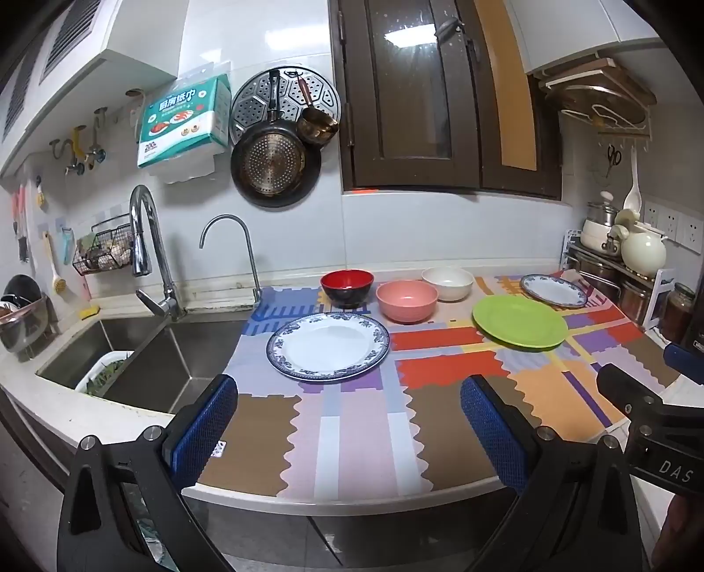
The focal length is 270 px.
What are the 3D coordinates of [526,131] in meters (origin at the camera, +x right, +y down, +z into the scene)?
(0.546, -0.517, 0.579)

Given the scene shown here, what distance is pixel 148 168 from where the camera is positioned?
1.473 ft

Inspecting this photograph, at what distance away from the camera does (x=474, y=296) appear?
59.6 centimetres

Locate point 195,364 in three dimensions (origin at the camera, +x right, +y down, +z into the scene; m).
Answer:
(-0.430, 0.184, 0.656)

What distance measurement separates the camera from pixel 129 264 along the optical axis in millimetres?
603

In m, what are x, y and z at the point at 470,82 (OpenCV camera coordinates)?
(0.291, -0.520, 0.443)

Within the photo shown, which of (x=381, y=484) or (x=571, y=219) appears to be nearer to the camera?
(x=381, y=484)

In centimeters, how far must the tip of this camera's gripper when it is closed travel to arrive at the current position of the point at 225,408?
6.2

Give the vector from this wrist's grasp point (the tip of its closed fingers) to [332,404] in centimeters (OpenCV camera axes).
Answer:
(-2.1, 10.3, 20.5)

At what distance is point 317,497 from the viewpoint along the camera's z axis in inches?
8.36

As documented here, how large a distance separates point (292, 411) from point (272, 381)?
75 millimetres

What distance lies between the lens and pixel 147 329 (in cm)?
67.1

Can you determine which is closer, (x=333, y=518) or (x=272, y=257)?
(x=333, y=518)

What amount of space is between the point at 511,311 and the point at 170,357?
841 mm

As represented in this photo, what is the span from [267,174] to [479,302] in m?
0.543

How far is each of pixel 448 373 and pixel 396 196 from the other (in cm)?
43.0

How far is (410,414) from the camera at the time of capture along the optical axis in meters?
0.308

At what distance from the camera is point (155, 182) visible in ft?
1.829

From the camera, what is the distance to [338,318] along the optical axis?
0.532 meters

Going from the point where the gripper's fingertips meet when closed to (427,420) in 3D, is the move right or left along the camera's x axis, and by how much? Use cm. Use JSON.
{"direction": "right", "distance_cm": 9.5}

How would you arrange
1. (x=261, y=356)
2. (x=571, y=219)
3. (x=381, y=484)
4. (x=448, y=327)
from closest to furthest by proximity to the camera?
(x=381, y=484), (x=261, y=356), (x=448, y=327), (x=571, y=219)

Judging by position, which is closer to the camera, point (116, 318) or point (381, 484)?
point (381, 484)

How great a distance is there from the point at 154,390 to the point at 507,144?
1.162m

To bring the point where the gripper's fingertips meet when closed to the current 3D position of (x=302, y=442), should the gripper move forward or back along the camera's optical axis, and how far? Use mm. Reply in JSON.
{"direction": "forward", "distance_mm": 147}

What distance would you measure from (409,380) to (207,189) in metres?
0.634

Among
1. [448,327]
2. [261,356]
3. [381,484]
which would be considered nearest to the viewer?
[381,484]

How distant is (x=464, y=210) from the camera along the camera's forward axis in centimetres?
62.3
